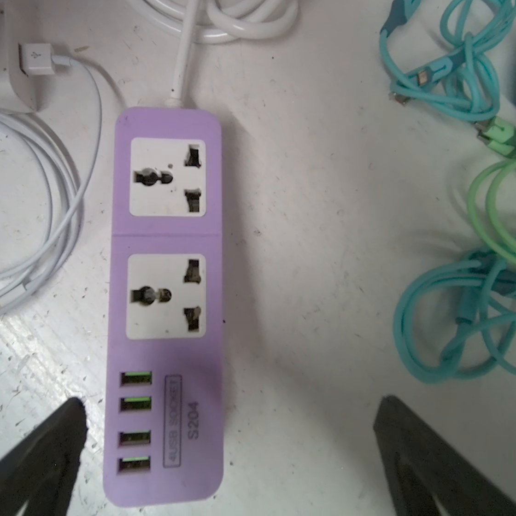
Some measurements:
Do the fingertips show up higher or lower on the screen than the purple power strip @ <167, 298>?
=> lower
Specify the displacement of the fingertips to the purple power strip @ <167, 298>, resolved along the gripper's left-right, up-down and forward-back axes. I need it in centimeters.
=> 2.8 to the left, then 0.3 up, then 4.8 forward
